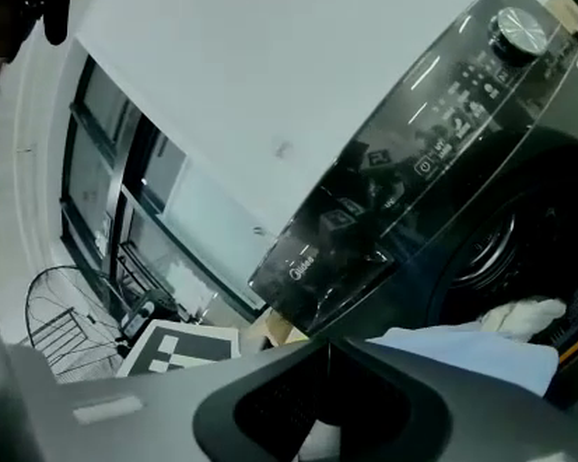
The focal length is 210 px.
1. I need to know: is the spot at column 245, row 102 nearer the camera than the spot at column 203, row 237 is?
Yes.
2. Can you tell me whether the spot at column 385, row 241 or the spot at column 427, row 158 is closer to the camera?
spot at column 427, row 158
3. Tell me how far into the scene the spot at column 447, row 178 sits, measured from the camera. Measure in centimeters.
17.1
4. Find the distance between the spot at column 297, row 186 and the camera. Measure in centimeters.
103.2
